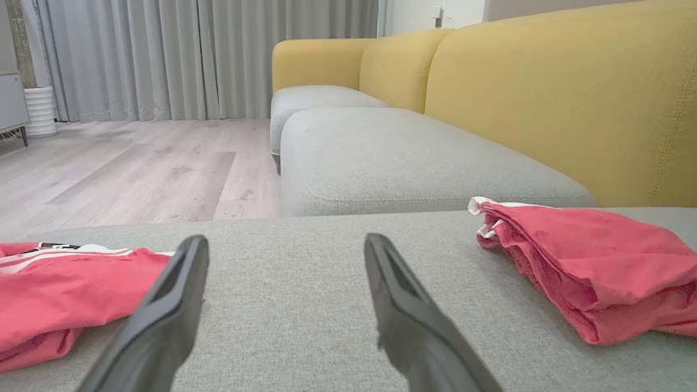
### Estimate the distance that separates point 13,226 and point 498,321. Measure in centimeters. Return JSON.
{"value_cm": 162.1}

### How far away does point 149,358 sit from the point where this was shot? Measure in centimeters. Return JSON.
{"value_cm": 6.1}

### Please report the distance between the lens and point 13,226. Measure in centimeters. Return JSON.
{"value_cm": 125.1}

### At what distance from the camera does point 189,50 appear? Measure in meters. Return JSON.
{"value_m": 3.384}

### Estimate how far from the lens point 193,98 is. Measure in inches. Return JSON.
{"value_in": 137.9}

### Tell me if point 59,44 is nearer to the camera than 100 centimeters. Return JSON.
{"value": false}

